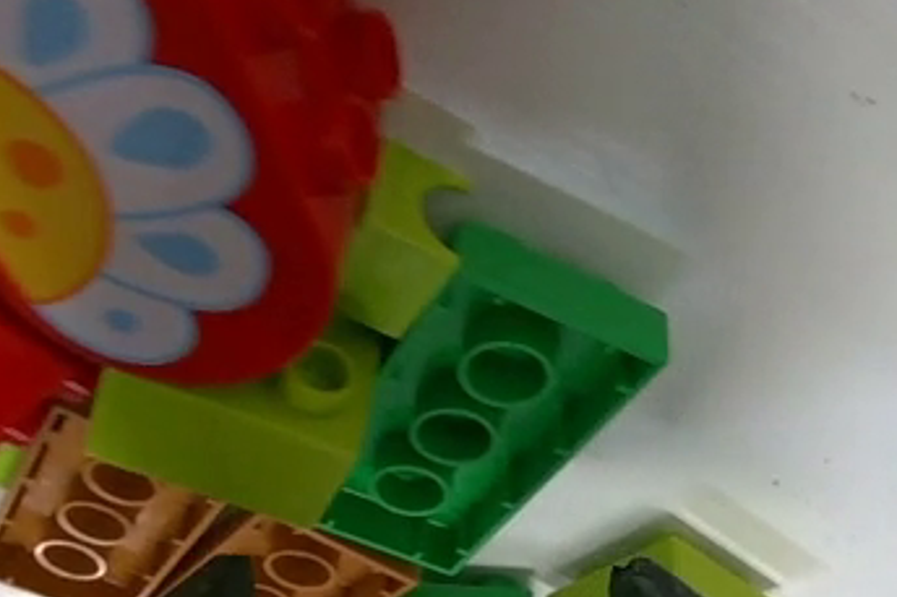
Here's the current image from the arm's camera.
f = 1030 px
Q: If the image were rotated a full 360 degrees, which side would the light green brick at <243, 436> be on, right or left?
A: left
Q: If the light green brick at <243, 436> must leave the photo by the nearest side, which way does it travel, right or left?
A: left
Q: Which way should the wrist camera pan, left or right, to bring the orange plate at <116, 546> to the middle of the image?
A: left
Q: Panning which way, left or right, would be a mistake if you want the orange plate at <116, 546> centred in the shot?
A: right
